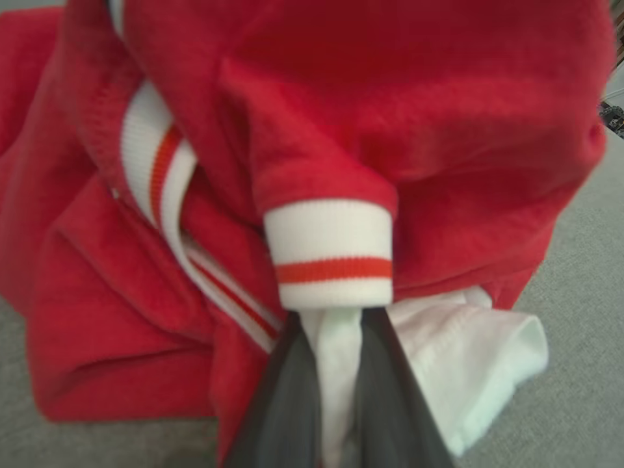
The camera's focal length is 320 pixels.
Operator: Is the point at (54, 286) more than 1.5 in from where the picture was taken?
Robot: yes
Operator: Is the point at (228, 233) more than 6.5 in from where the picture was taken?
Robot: no
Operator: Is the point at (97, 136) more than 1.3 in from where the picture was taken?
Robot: yes
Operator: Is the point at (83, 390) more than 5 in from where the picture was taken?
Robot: no
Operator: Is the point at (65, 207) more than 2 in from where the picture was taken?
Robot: yes
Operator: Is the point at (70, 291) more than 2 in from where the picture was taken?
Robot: yes
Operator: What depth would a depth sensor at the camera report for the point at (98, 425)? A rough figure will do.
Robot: approx. 4 in
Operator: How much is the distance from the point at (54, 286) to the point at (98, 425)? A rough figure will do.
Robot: approx. 2 in
